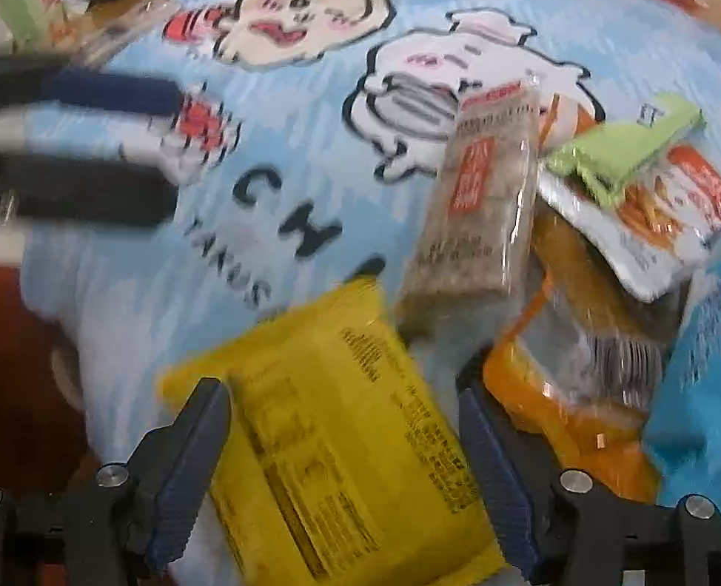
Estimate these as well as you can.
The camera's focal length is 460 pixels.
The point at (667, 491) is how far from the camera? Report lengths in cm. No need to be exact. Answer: 8 centimetres.
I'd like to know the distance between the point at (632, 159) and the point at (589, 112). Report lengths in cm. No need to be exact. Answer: 7 centimetres.
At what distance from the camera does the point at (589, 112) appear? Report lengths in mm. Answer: 208 millimetres.
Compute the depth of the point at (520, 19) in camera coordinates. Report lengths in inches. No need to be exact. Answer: 11 inches.
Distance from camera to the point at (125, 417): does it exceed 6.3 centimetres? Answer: Yes.
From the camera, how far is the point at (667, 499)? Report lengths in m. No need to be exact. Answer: 0.08 metres.
